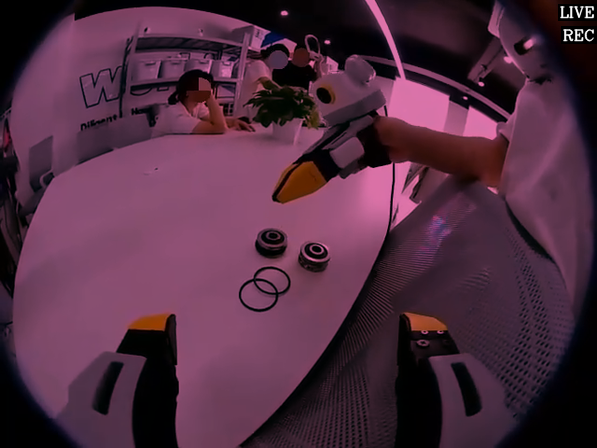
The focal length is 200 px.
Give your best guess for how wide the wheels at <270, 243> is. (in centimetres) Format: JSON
{"estimate_cm": 4.2}
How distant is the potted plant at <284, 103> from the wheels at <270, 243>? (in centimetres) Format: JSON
{"estimate_cm": 78.6}
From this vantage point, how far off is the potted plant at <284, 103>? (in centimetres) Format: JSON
{"estimate_cm": 77.6}
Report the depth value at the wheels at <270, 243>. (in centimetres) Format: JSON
{"estimate_cm": 25.6}
